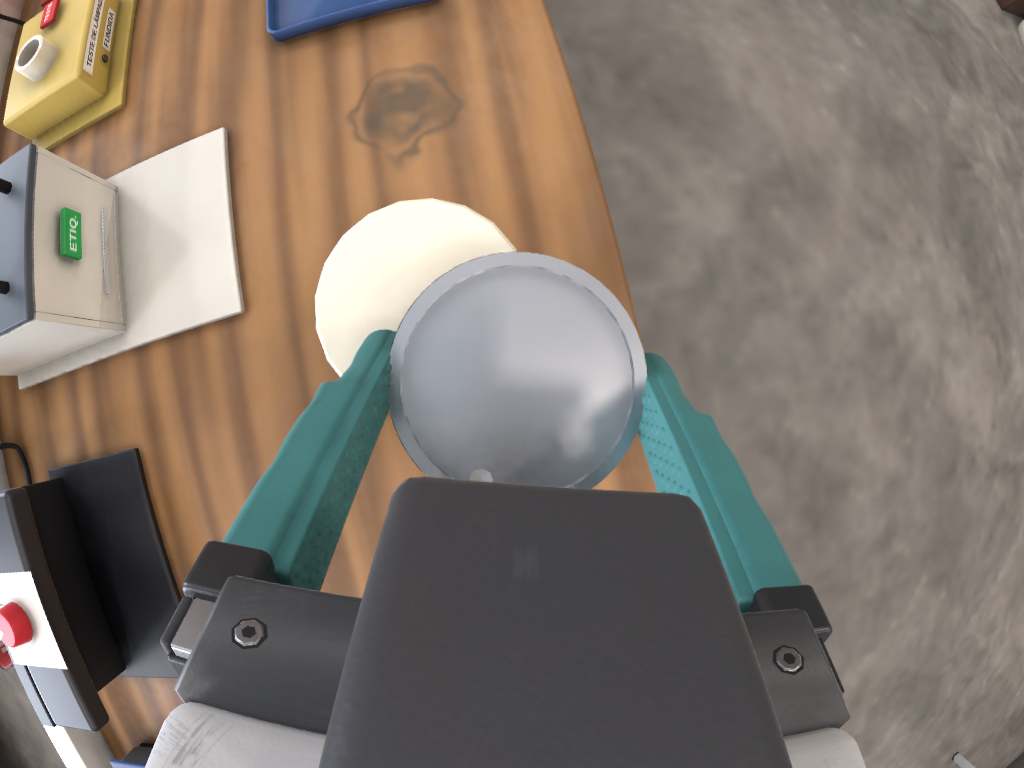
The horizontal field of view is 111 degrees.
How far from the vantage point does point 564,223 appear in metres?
0.390

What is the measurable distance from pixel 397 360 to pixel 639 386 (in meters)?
0.070

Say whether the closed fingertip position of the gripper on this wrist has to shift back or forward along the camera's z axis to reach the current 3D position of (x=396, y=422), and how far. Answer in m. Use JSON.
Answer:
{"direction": "back", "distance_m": 0.021}

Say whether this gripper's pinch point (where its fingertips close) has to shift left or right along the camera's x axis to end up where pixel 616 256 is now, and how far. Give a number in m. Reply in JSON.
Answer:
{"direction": "right", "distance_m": 0.079}

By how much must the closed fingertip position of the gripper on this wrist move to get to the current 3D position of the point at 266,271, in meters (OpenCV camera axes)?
(-0.197, -0.083, 0.214)

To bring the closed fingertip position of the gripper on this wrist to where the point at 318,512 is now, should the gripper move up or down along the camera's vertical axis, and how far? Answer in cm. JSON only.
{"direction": "down", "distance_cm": 3.0}

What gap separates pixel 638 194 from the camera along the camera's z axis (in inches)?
51.05

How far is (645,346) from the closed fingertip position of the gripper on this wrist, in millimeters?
1184

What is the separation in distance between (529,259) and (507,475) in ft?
0.206

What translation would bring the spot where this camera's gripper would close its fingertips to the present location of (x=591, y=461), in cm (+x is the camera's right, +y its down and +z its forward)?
(2.2, 2.9, -1.6)

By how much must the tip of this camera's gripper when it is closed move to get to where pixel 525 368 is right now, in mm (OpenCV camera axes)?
(2, 2, -17)

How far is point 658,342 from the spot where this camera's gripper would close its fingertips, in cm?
119.6

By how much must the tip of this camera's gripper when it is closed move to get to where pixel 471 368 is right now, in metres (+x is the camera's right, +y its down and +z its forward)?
(-0.013, 0.002, -0.017)

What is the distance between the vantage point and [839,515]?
52.25 inches

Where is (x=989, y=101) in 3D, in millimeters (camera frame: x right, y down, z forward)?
(2029, -1200, 1347)

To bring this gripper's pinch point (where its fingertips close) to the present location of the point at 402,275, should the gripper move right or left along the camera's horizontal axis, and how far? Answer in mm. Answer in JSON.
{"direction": "left", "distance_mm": 46}

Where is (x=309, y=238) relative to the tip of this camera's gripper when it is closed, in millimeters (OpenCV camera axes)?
(-161, -108, 215)

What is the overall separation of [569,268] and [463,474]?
67mm

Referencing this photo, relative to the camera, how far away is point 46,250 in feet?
0.890

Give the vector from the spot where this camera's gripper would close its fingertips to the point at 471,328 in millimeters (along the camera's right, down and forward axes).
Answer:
(-13, -10, -17)
